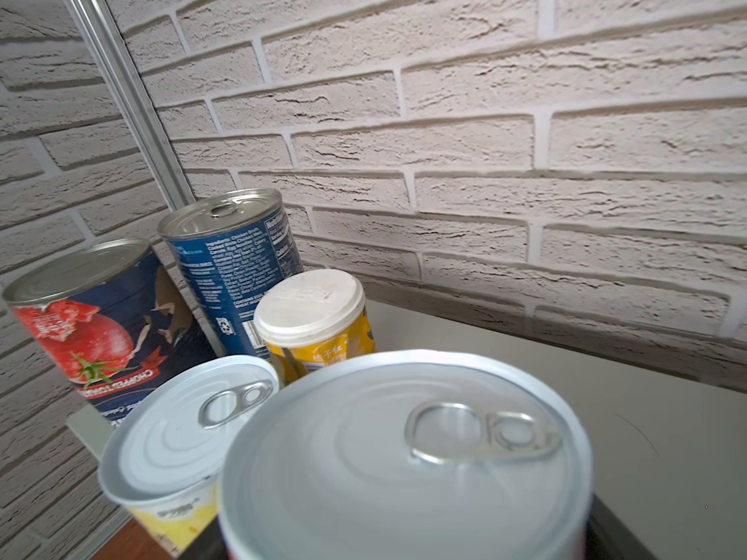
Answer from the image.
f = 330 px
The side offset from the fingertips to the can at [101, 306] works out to 17 cm left.
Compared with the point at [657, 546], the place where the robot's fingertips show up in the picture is higher.
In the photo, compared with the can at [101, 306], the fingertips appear lower.
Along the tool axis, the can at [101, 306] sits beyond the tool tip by 10 cm.
